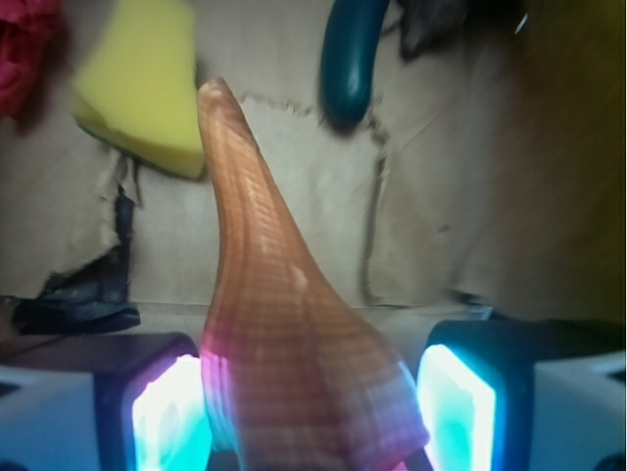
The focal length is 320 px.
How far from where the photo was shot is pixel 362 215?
156 millimetres

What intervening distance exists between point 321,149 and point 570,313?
0.388 ft

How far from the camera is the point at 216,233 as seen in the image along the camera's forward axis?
0.470 ft

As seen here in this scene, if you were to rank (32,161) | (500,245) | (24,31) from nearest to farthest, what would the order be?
1. (24,31)
2. (32,161)
3. (500,245)

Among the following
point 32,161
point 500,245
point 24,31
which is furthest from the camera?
point 500,245

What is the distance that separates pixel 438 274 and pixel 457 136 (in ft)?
0.24

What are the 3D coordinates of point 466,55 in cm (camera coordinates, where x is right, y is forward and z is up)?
(9.0, 16.4, 9.9)

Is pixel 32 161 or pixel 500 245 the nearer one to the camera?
pixel 32 161

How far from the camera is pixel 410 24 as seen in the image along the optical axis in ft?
0.49

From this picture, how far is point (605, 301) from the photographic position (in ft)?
0.31

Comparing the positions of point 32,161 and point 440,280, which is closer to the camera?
point 32,161

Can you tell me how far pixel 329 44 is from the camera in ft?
0.45

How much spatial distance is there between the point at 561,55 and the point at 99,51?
0.568ft

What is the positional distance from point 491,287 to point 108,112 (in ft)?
0.55

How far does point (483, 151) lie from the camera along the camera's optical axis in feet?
0.54

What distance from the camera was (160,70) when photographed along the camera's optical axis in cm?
10.6

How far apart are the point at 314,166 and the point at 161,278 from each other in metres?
0.09

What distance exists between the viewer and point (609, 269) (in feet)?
0.31

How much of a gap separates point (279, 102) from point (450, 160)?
9.2cm

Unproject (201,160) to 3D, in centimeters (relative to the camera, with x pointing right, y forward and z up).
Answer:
(-3.7, 12.2, 3.0)

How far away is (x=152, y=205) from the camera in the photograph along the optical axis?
138mm

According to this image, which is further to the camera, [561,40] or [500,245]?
[500,245]

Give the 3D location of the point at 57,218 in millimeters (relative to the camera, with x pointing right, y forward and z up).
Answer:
(-100, 129, 9)
